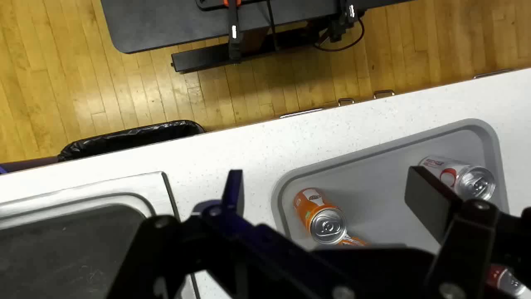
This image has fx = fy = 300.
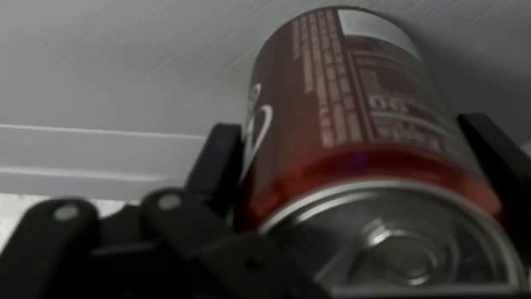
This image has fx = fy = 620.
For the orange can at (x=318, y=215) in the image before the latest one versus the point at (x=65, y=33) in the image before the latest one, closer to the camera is the orange can at (x=318, y=215) in the image before the latest one.
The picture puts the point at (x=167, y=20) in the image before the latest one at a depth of 0.50 m.
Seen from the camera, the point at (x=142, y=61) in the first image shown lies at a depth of 1.27 m.
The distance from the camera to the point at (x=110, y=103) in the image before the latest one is 1.27 m.
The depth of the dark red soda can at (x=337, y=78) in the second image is 0.15 m.
